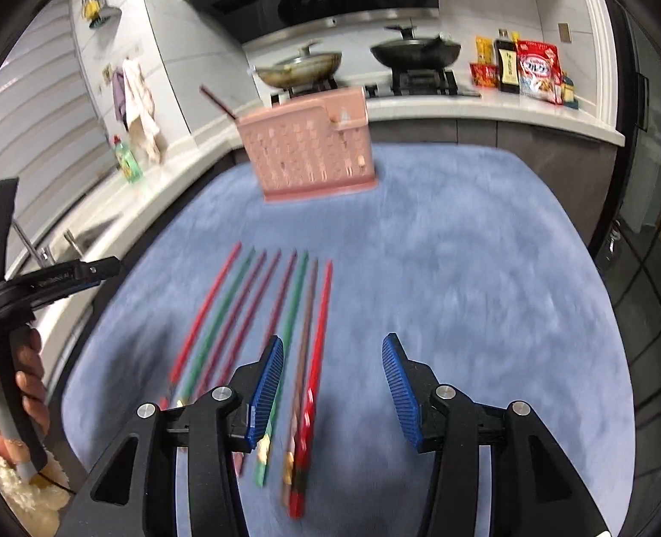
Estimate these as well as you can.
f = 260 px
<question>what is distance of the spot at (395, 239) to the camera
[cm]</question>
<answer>28.9 centimetres</answer>
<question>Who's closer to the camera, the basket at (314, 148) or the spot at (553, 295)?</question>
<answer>the spot at (553, 295)</answer>
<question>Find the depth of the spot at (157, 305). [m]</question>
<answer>0.300 metres</answer>
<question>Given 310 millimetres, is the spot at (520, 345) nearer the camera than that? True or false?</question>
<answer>true</answer>
